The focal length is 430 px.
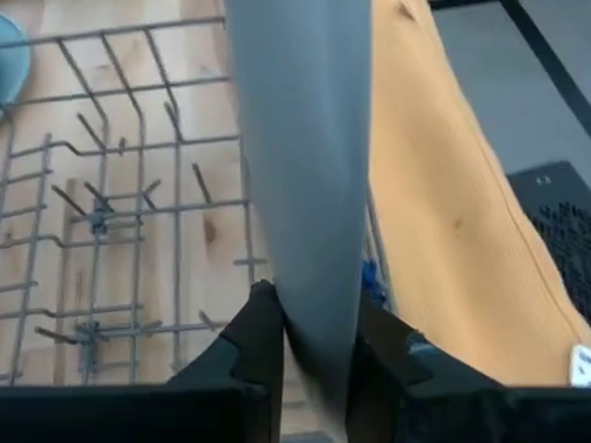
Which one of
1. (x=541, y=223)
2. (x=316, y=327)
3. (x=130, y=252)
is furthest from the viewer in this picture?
(x=541, y=223)

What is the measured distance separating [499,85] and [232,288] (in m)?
1.403

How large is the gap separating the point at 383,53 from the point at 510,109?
1.125 m

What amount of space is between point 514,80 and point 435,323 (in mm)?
1412

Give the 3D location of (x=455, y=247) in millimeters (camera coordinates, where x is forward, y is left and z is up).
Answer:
(355, -129, -21)

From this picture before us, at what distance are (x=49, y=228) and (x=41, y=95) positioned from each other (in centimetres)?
18.4

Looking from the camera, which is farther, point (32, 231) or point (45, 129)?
point (45, 129)

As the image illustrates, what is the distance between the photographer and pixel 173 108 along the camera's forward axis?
449 millimetres

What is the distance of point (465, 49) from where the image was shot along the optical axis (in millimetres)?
1527

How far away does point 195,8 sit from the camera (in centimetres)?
53.3

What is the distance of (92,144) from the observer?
16.75 inches

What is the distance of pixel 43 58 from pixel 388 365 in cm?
57.3

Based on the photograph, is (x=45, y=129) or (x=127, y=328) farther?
(x=45, y=129)

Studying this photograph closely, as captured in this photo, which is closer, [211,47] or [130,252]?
[130,252]

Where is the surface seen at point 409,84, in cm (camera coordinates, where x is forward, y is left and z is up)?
(42.5, -11.0, 13.4)

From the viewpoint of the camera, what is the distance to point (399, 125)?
16.21 inches

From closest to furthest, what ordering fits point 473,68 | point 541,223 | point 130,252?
point 130,252
point 541,223
point 473,68

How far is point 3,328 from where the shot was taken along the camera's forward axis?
330 millimetres

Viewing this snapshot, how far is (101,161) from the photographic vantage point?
16.01 inches

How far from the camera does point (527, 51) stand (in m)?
1.522

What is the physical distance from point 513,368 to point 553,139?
1.257 meters

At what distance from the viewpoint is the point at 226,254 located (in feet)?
1.191

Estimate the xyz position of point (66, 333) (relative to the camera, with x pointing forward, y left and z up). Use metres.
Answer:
(0.328, 0.186, -0.091)
